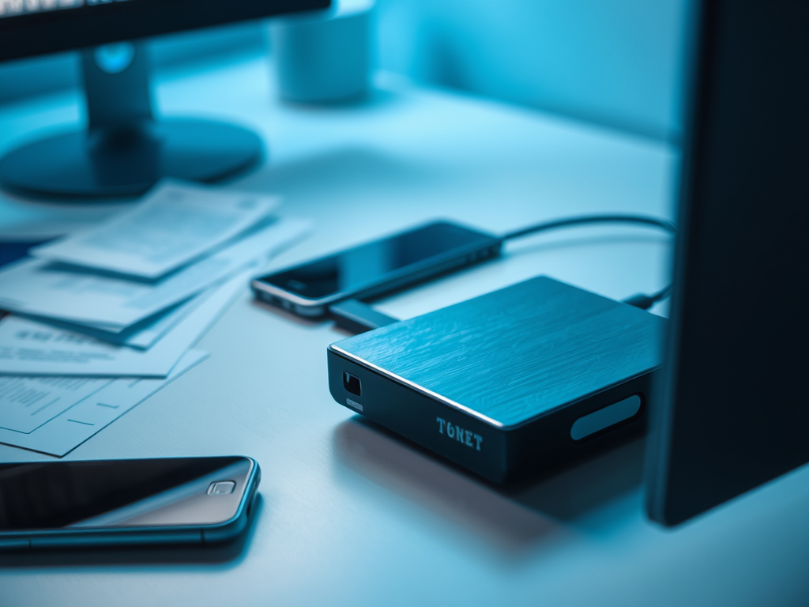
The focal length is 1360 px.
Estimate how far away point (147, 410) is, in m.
0.600
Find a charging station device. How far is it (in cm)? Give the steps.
Pixel: (507, 378)
Edges: (330, 388), (660, 363)
Size in pixels = sqrt((660 - 330)^2 + (388 - 363)^2) = 331 px
Real size: about 13.4 cm
Depth = focal length * real size / size in pixels = 1360 * 13.4 / 331 = 55.1 cm
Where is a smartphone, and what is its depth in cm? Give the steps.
Pixel: (374, 267)
Edges: (258, 296), (498, 238)
Size in pixels = sqrt((498 - 258)^2 + (296 - 238)^2) = 247 px
Real size: about 12.8 cm
Depth = focal length * real size / size in pixels = 1360 * 12.8 / 247 = 70.5 cm
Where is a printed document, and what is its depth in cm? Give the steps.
Pixel: (162, 230)
Edges: (33, 254), (278, 198)
Size in pixels = sqrt((278 - 33)^2 + (254 - 198)^2) = 251 px
Real size: about 14.1 cm
Depth = focal length * real size / size in pixels = 1360 * 14.1 / 251 = 76.4 cm
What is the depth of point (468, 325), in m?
0.588
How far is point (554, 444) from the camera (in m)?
0.532
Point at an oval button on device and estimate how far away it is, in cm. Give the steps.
Pixel: (605, 417)
Edges: (570, 434), (640, 401)
Size in pixels = sqrt((640 - 570)^2 + (434 - 401)^2) = 77 px
Real size: about 3.1 cm
Depth = focal length * real size / size in pixels = 1360 * 3.1 / 77 = 54.8 cm
